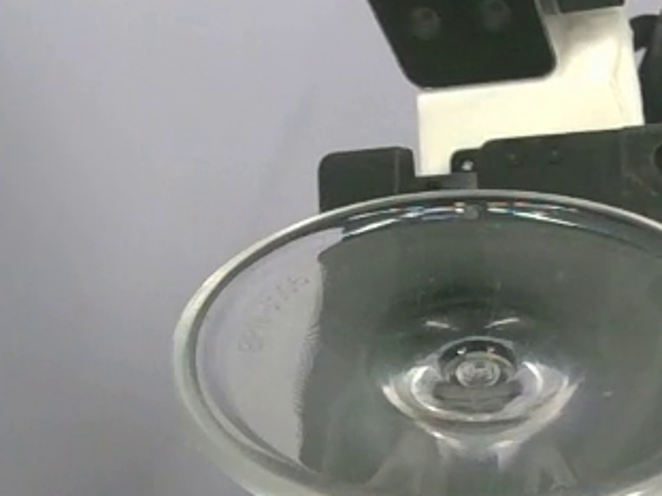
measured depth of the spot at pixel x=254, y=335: 0.113 m
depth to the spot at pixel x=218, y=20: 0.625 m
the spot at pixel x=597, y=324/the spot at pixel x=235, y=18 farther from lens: the spot at pixel x=235, y=18
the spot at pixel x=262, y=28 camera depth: 0.624 m
